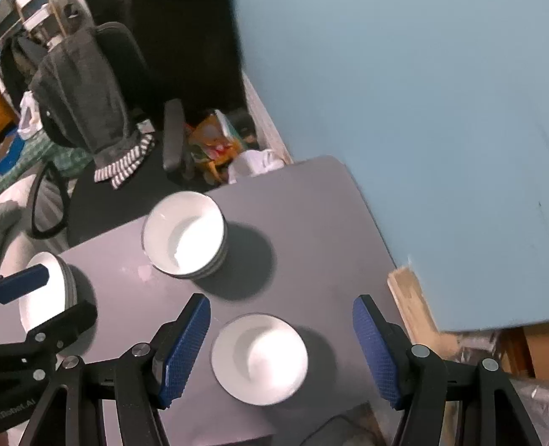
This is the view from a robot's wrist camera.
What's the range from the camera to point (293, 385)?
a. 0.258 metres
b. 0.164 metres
a
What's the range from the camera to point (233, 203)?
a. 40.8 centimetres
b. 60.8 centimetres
a
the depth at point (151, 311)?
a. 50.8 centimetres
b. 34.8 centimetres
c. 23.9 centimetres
b
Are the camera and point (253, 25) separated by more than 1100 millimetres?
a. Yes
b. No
b
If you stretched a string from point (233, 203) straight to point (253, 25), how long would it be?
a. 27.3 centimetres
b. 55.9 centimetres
b
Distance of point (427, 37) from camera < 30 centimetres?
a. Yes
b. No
a
